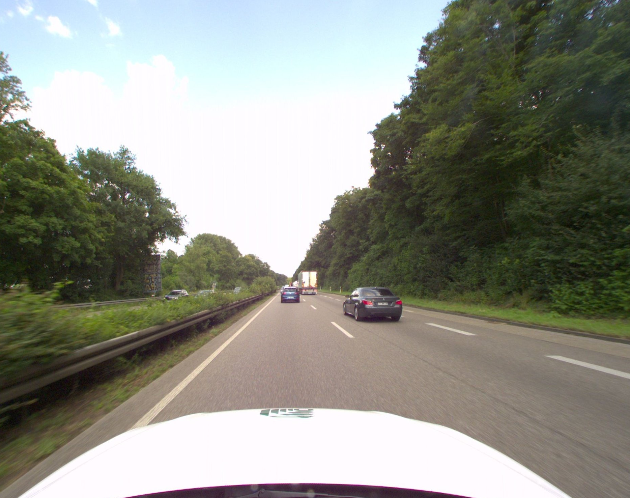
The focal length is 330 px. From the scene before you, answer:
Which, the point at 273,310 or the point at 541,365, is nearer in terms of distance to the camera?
the point at 541,365

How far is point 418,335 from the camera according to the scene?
31.7 ft

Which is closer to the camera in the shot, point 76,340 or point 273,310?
point 76,340

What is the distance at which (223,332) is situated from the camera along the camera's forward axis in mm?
10384

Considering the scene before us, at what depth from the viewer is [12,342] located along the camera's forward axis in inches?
102

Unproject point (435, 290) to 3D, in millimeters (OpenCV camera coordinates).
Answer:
(8979, 3252, 25735)

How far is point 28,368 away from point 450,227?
84.2 feet

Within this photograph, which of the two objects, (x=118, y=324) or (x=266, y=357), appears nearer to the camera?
(x=118, y=324)

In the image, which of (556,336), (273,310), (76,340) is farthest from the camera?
(273,310)

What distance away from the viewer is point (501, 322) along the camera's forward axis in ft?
43.9

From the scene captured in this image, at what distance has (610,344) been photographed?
8293 millimetres

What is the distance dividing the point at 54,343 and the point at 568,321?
1352cm

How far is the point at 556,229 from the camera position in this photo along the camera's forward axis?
50.7 ft

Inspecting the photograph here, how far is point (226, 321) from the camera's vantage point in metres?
13.6

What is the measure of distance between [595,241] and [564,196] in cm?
221

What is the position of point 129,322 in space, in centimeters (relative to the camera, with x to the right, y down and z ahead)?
(-357, 138, 581)

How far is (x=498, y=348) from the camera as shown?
308 inches

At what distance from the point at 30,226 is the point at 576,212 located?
95.0ft

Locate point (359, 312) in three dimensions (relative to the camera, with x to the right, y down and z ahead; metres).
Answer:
(1.75, 2.62, 13.58)

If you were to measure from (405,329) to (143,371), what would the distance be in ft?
27.5

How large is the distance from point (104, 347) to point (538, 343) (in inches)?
378

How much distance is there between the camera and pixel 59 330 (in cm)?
331

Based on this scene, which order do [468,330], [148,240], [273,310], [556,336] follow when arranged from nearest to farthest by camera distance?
[556,336]
[468,330]
[273,310]
[148,240]
